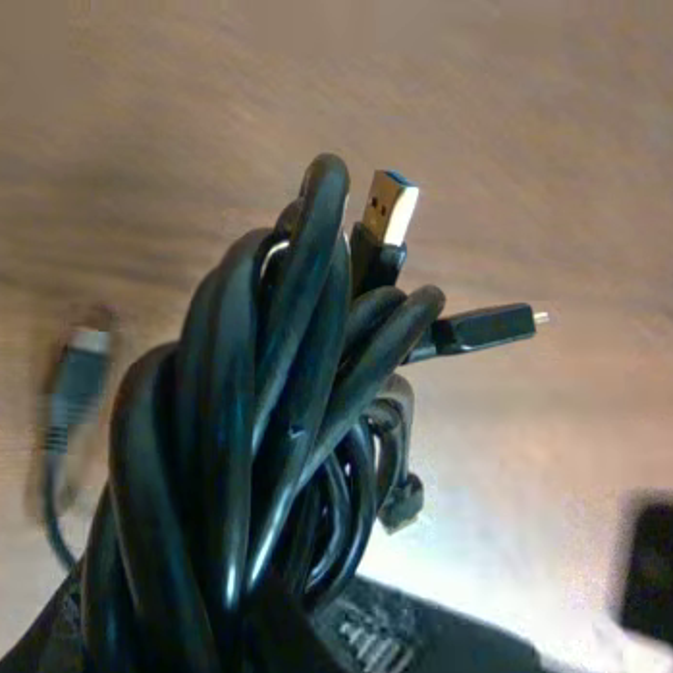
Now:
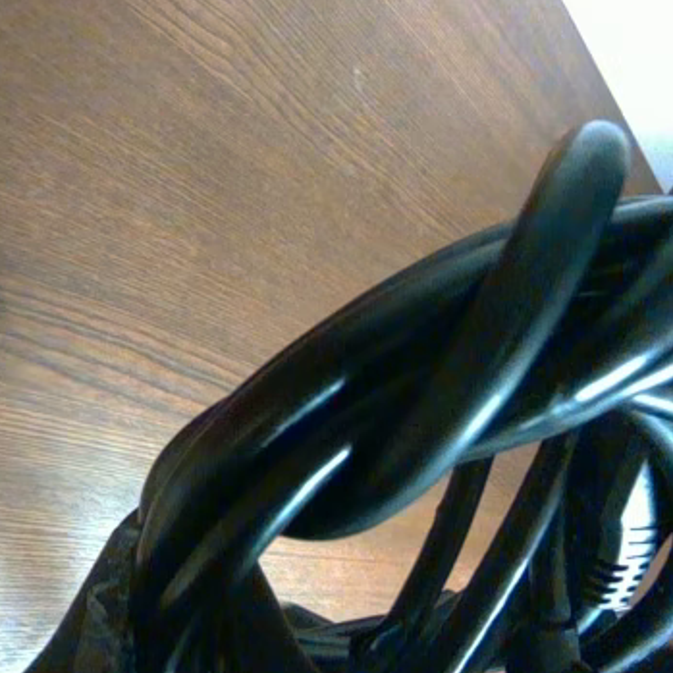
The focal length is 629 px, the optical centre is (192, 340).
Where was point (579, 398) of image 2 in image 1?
moved
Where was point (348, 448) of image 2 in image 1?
moved
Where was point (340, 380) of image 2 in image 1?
moved
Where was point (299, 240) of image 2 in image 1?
[384, 80]
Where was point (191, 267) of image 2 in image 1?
[257, 140]
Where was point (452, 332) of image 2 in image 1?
on the gripper
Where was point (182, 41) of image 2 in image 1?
out of view
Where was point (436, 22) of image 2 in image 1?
out of view
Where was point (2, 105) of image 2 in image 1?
out of view
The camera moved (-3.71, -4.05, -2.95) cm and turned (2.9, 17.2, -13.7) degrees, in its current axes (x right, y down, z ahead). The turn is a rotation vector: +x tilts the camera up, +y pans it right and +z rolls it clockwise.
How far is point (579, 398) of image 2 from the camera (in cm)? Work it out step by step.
Same point in image 1: it moved, so can't triangulate
Depth: about 7.0 cm
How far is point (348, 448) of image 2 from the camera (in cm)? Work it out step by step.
Same point in image 1: it moved, so can't triangulate
Depth: about 7.3 cm
